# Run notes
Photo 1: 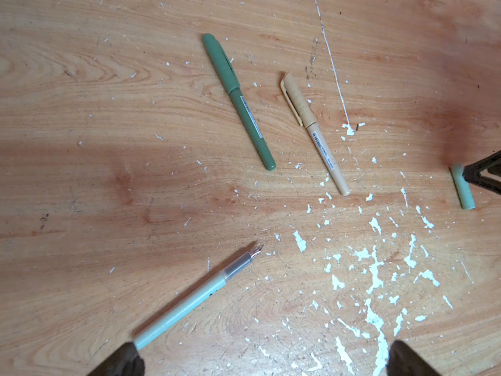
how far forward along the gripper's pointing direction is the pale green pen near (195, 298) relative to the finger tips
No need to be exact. 9cm from the fingertips.
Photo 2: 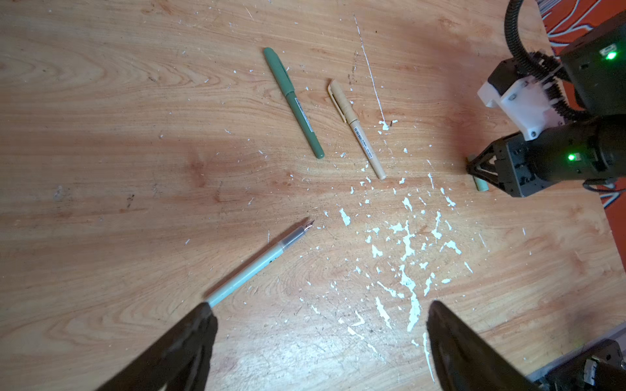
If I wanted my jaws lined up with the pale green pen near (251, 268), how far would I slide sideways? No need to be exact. 6cm to the left, more or less.
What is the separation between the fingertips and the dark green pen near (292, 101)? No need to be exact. My estimate: 23cm.
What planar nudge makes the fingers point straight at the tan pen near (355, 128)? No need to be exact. 5cm to the right and 2cm up in the gripper's own frame.
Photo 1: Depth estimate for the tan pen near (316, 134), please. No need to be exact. It's 27cm away.
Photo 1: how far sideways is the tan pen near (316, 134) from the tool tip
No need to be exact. For the tan pen near (316, 134): 6cm to the right.
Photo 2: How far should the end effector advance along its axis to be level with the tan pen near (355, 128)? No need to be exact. 23cm forward.
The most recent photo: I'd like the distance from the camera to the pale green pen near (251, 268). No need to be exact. Depth: 21cm.
